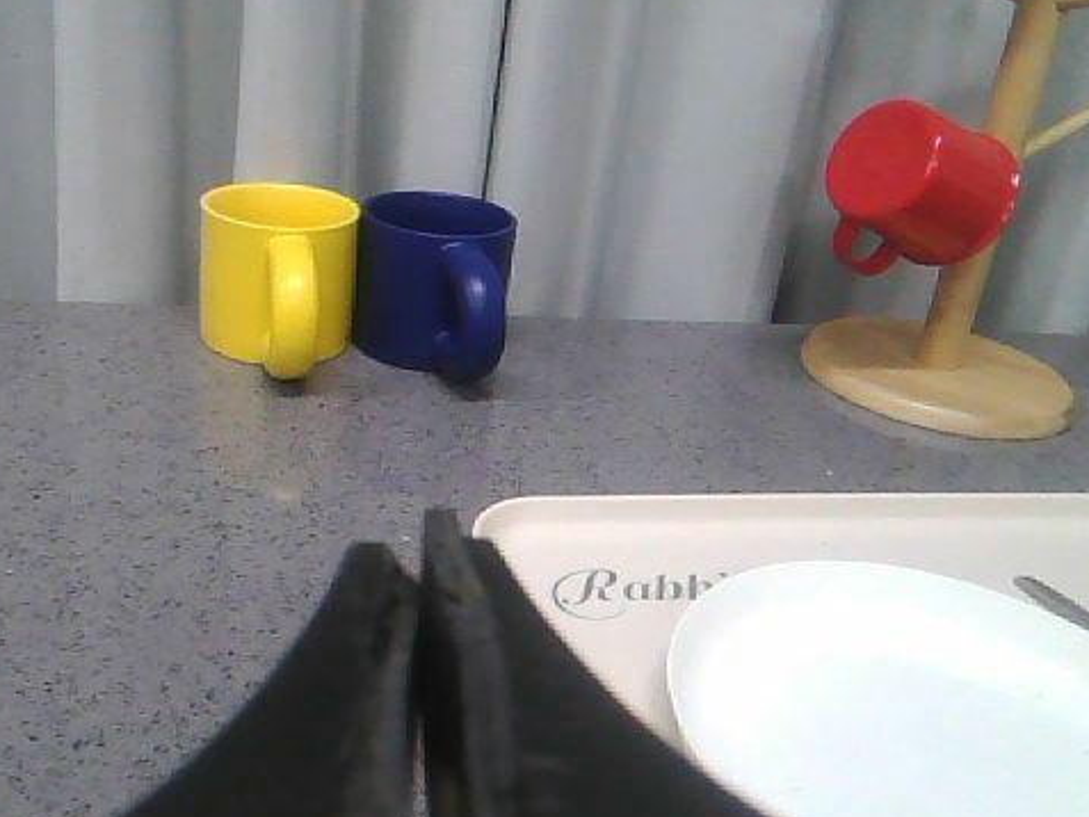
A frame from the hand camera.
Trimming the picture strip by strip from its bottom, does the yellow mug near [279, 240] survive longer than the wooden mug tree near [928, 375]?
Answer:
yes
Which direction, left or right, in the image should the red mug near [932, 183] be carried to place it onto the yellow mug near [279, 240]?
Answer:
left
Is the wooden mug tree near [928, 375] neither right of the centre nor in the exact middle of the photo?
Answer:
no
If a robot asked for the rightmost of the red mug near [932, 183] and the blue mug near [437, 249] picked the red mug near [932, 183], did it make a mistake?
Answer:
no
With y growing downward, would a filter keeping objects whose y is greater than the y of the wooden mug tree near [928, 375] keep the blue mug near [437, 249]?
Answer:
no
